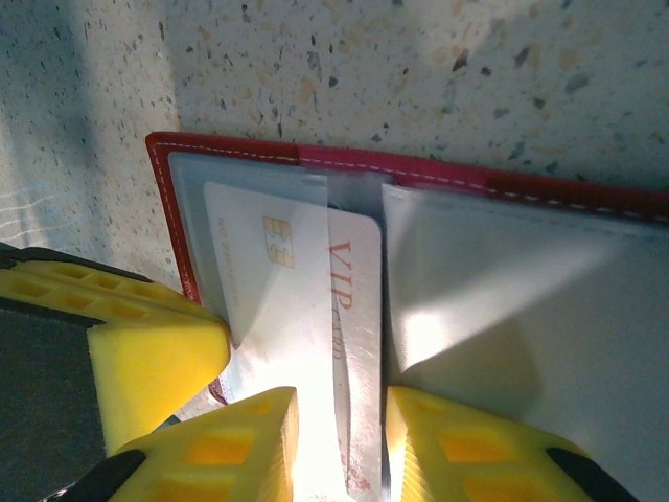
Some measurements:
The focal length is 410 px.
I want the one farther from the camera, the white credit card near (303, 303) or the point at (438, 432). The white credit card near (303, 303), it's more distant.
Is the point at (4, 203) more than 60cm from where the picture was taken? no
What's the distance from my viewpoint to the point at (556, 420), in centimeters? The camera is 7.1cm from the point at (556, 420).
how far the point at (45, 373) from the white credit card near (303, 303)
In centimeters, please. Just about 6.1cm.
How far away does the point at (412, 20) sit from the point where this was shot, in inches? Roughly 2.6in.
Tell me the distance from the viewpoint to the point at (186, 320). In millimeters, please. Looks like 116mm.
